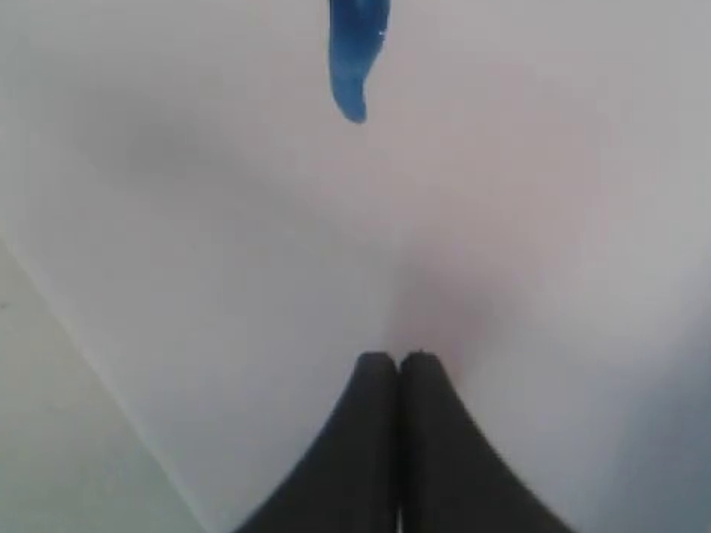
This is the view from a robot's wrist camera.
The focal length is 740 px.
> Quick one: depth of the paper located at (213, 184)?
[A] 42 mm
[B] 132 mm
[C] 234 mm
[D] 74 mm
[B]
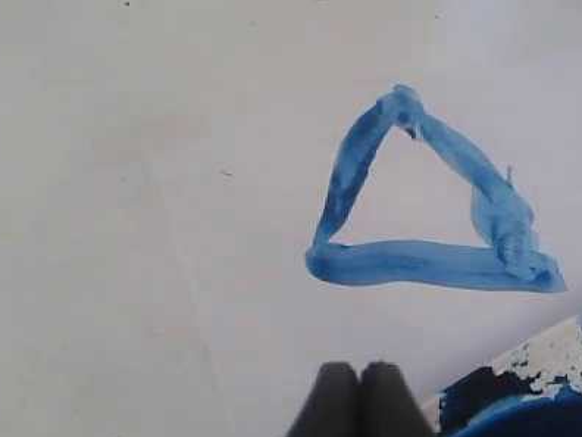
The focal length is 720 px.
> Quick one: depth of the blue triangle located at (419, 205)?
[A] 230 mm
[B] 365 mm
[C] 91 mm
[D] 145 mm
[B]
